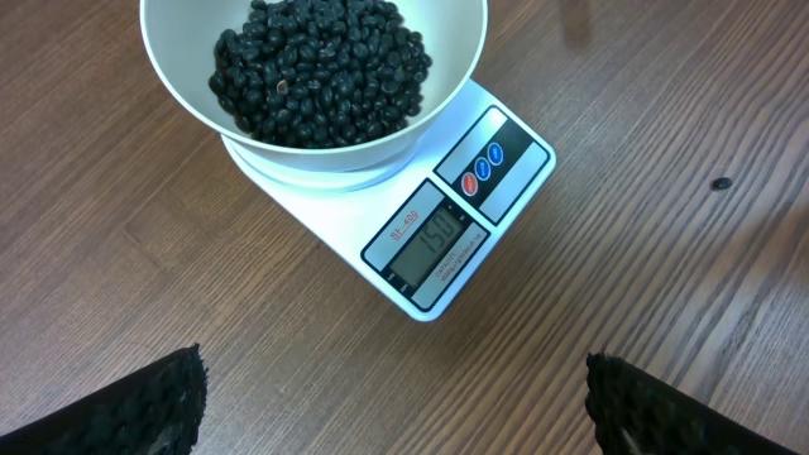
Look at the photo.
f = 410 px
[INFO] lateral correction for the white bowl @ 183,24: left
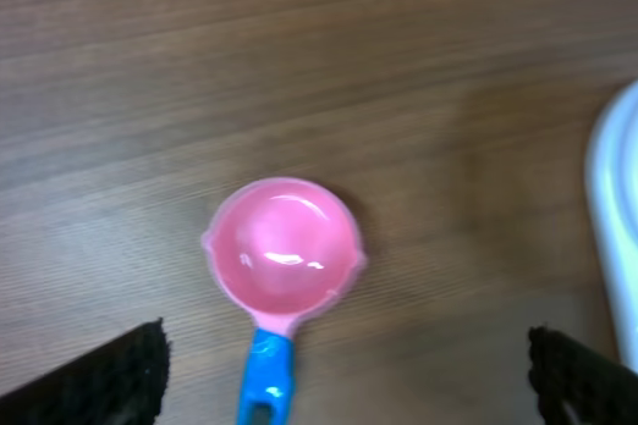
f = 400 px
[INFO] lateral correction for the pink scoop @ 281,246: left
